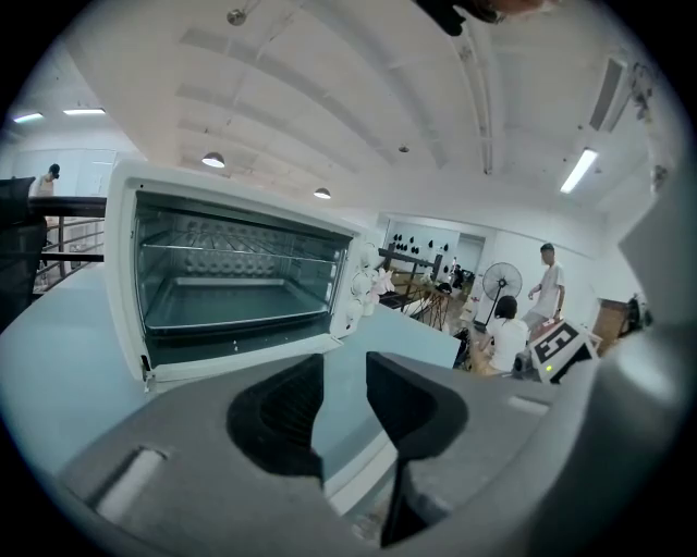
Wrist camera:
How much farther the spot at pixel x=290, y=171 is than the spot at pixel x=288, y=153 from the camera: 94 centimetres.
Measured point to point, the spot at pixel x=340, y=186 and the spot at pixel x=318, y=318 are 616 centimetres apart.
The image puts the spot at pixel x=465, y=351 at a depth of 160 centimetres.
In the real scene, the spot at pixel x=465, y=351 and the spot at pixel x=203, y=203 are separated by 235 centimetres, point to point.
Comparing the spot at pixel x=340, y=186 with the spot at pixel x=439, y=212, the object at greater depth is the spot at pixel x=340, y=186.
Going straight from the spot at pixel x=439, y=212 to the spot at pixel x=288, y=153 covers 463 centimetres.
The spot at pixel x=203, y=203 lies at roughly 14 centimetres from the camera.
